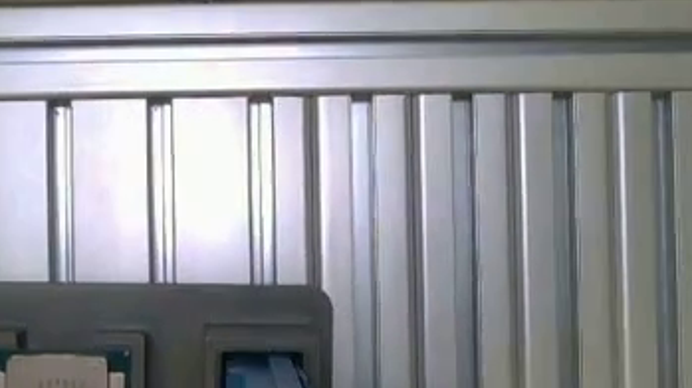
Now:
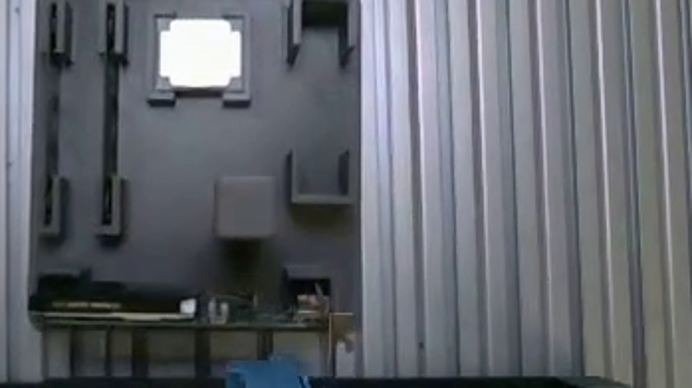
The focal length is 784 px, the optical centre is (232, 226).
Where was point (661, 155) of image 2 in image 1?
out of view
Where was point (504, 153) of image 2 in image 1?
out of view
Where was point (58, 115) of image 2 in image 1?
out of view
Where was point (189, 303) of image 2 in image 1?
out of view
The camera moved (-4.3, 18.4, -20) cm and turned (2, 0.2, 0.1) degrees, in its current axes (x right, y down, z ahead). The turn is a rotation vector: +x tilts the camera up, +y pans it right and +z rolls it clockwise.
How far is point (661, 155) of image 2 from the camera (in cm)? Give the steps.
Match in image 1: out of view, so can't triangulate
Depth by eye ≈ 50.2 cm
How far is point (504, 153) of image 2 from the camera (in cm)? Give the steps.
Match in image 1: out of view, so can't triangulate
Depth by eye ≈ 50.1 cm
